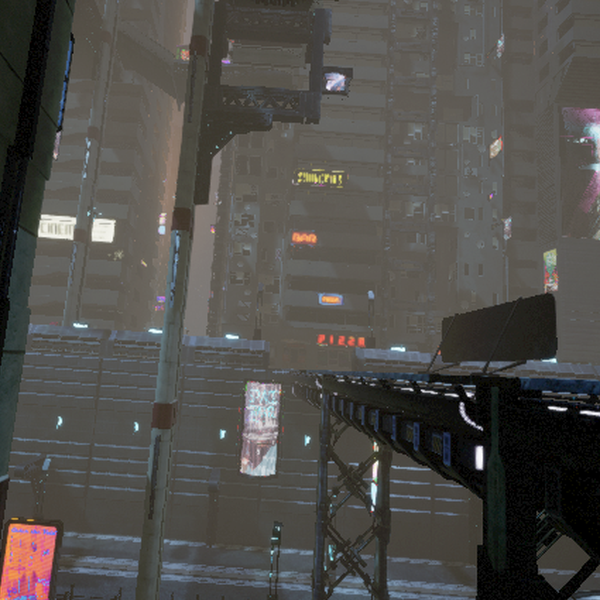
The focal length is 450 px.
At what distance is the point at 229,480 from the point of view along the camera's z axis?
3118cm

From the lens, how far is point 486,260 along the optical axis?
4969 centimetres

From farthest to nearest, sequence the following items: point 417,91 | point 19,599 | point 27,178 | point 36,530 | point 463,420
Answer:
point 417,91, point 36,530, point 19,599, point 463,420, point 27,178

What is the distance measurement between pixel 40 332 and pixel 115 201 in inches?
765

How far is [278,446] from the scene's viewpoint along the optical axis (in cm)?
3151

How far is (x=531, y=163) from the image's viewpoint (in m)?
54.3

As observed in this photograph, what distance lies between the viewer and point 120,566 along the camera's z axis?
83.0 feet

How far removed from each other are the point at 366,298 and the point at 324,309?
4.16 metres

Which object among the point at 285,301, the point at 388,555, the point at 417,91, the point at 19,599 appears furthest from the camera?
the point at 417,91

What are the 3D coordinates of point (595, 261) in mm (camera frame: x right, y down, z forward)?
(29144, -3860, 49501)

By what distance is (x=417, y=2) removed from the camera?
175 feet

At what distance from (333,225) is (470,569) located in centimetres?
2982

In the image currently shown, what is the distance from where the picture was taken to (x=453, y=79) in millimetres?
52407

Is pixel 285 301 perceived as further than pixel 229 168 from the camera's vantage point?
No

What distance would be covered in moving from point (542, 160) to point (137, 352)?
47.3m

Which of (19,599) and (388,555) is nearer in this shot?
(19,599)

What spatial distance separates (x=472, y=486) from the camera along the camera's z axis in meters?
7.80

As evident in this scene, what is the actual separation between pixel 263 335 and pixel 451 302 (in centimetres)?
2049

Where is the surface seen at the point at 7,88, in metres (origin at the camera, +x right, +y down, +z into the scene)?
(-3.73, -2.70, 5.32)

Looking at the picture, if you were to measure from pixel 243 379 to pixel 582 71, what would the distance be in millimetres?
47142

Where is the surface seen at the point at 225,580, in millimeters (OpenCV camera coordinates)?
(-4357, 15940, 25341)

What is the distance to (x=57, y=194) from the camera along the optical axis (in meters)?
44.9

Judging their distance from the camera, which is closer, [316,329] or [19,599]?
[19,599]
